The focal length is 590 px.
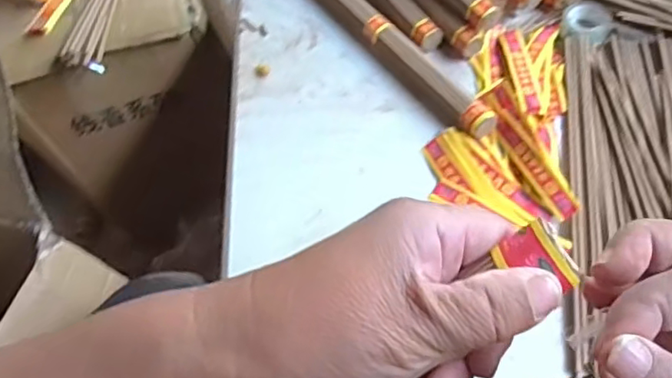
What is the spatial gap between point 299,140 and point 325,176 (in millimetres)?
49

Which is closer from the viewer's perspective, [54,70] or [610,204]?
[610,204]

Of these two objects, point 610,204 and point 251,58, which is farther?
point 251,58

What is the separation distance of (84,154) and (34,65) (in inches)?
6.48

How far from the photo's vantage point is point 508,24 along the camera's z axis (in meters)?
0.579

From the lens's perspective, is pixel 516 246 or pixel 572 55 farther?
pixel 572 55

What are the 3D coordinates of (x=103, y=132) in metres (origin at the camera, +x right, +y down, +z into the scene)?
(-0.304, -0.077, 0.812)

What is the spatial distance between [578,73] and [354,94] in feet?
0.700

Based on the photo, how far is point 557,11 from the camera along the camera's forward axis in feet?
1.894

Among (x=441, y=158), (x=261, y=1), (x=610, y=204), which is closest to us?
(x=610, y=204)

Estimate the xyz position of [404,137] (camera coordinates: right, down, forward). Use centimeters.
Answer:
(6.3, -4.8, 53.2)

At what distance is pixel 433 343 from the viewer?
18.6 cm

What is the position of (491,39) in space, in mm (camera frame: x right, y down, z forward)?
(156, -150, 567)

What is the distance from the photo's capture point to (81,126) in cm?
79.1

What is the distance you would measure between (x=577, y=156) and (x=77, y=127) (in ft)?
2.034

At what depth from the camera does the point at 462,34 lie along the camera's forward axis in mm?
554

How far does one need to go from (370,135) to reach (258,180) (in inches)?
4.29

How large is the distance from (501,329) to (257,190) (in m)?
0.357

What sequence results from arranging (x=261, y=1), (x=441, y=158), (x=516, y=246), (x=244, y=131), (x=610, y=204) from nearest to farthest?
(x=516, y=246), (x=610, y=204), (x=441, y=158), (x=244, y=131), (x=261, y=1)

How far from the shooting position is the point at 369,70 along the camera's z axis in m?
0.582

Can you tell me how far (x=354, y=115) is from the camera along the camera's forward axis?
557 millimetres

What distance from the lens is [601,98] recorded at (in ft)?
1.646

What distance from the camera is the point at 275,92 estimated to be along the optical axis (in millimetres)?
583
